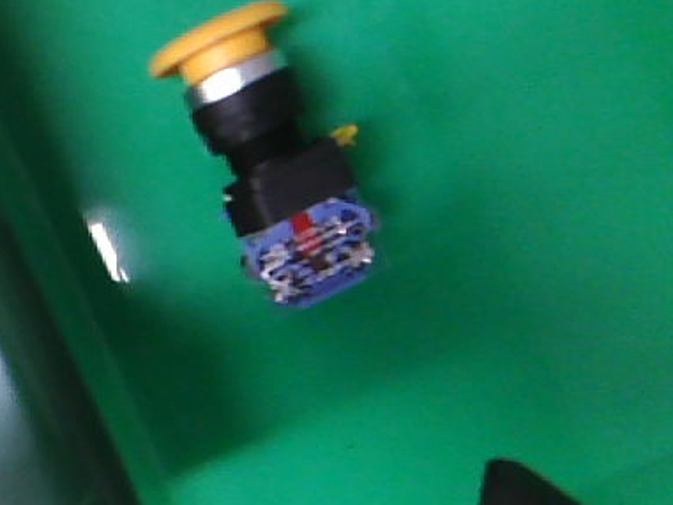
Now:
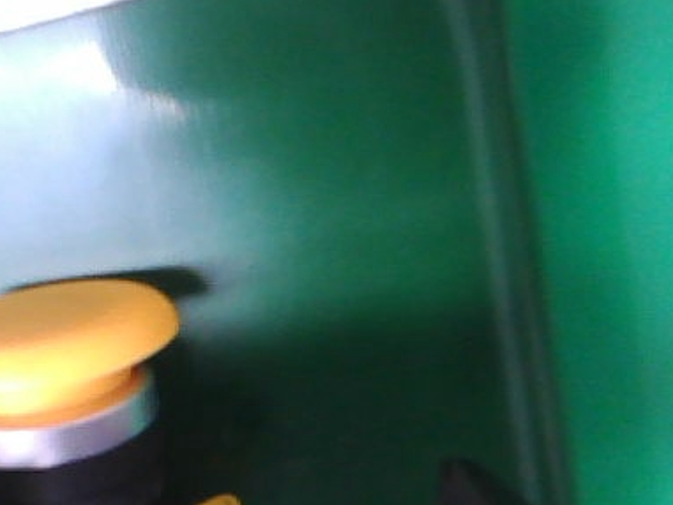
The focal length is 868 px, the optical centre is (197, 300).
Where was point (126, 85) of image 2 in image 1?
out of view
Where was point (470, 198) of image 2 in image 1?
out of view
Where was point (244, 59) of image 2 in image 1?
out of view
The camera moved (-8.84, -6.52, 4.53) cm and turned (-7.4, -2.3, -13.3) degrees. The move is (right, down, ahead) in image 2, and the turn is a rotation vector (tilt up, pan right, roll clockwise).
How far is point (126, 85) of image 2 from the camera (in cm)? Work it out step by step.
In image 1: out of view, so can't triangulate
Estimated depth ≈ 13.9 cm
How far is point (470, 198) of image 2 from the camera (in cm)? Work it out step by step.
In image 1: out of view, so can't triangulate
Estimated depth ≈ 13.9 cm
